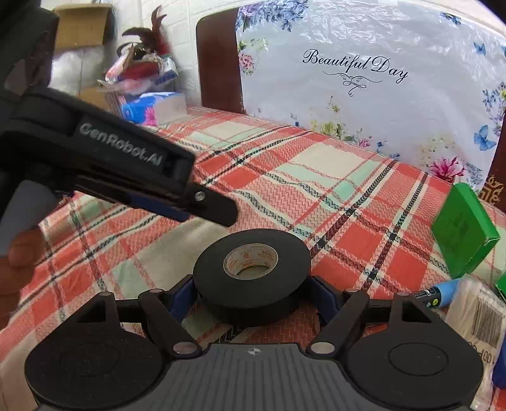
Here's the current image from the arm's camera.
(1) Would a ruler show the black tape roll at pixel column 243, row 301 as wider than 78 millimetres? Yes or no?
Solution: No.
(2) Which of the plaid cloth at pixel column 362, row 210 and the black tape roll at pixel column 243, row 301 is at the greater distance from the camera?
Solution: plaid cloth
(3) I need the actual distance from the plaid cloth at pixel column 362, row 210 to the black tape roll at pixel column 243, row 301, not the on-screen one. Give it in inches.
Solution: 5.8
